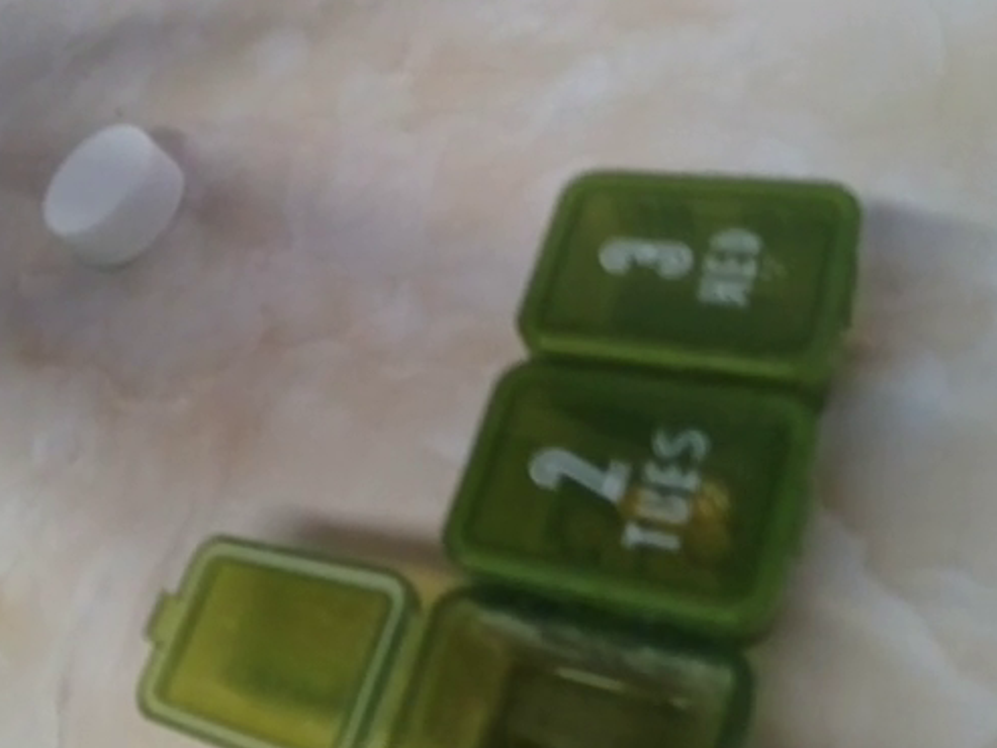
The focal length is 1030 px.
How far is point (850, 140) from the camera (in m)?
0.15
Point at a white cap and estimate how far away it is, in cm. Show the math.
Position in the image: (114, 195)
Opposite edges: (67, 244), (161, 149)
Apparent size = sqrt((161 - 67)^2 + (244 - 149)^2) = 134 px
Actual size: about 2.8 cm
Distance from the camera = focal length * actual size / apparent size = 1030 * 2.8 / 134 = 21.5 cm
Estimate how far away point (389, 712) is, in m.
0.12
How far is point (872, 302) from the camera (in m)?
0.14
